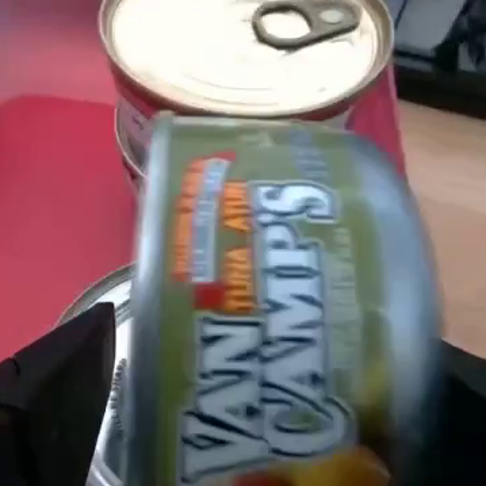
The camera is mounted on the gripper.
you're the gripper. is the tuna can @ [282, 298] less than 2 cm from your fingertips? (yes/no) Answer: no
